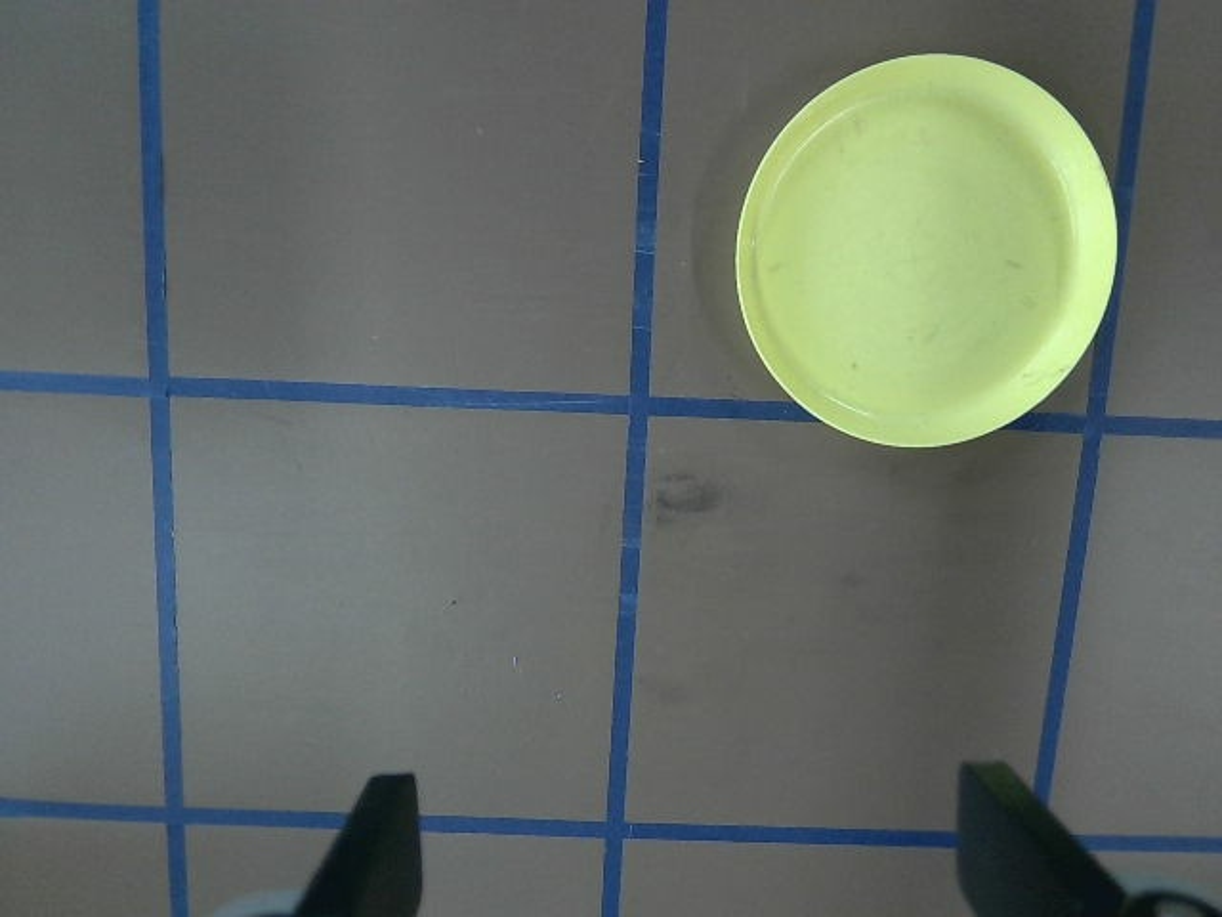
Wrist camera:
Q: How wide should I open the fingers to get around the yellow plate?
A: 18.6 centimetres.
